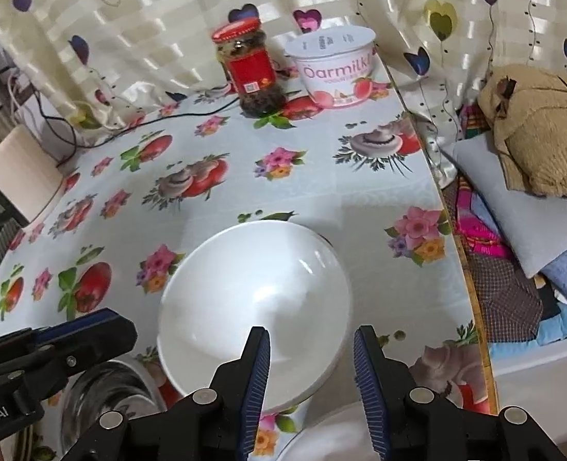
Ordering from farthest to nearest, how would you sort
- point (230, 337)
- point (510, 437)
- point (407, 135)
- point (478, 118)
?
point (478, 118), point (407, 135), point (230, 337), point (510, 437)

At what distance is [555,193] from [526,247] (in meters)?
0.097

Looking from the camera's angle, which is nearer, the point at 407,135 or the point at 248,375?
the point at 248,375

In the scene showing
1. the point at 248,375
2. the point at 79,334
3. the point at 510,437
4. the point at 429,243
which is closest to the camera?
the point at 510,437

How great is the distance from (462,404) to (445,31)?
0.518 meters

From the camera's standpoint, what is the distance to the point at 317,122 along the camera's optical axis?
377 millimetres

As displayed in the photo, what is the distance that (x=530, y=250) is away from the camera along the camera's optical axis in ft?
1.182

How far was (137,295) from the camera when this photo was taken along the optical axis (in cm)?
28.7

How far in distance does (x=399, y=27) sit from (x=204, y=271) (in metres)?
0.393

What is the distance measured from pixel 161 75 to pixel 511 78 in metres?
0.586

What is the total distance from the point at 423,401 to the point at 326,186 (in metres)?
0.247

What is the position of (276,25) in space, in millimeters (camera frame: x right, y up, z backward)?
(-18, 319, -420)

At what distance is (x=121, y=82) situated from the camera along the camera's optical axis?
49.3 cm

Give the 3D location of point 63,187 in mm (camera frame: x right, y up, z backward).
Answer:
(-447, 95, -528)

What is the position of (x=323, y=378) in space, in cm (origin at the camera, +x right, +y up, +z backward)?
(1.7, -6.5, -12.7)

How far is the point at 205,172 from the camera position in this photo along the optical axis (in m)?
0.377

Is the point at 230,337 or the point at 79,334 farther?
the point at 230,337

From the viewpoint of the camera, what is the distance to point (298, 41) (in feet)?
1.213

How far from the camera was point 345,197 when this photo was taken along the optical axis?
282mm

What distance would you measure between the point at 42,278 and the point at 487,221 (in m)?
0.712

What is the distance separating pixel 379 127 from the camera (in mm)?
336

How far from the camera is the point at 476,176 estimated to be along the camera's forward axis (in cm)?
45.9

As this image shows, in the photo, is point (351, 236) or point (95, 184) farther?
point (95, 184)
